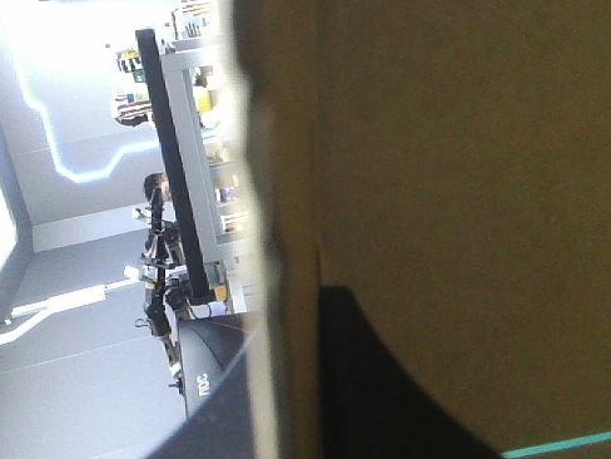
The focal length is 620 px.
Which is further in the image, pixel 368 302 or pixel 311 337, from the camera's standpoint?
pixel 368 302

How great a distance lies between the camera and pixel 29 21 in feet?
12.97

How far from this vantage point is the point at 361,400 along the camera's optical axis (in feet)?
0.26

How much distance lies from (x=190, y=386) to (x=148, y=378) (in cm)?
158.1

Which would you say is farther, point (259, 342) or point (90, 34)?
point (90, 34)

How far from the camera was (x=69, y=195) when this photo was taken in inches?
173.19

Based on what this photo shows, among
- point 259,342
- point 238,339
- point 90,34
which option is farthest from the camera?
point 90,34

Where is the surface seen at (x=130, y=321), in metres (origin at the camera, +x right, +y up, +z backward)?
(-0.946, -0.494, -3.434)

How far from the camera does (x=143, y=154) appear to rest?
442.3cm

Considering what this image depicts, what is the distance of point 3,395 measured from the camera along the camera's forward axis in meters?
3.06

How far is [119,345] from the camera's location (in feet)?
10.70

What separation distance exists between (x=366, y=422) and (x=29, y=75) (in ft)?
14.80

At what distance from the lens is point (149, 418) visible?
2792 mm

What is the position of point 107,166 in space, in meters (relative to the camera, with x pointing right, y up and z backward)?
(-1.409, 0.451, -4.390)

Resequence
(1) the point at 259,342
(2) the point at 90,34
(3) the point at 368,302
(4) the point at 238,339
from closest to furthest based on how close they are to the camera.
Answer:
(1) the point at 259,342
(3) the point at 368,302
(4) the point at 238,339
(2) the point at 90,34

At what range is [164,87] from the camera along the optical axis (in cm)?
167.1

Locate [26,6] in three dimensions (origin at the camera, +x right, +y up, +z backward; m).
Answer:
(-1.798, 1.437, -3.920)

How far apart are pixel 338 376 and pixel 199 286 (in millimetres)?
1783

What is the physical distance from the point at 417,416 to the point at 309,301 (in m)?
0.04

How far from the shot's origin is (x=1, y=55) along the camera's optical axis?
3983mm

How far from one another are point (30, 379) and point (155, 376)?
64.5 cm

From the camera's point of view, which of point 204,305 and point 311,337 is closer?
point 311,337

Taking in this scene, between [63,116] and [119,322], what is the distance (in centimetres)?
162.3
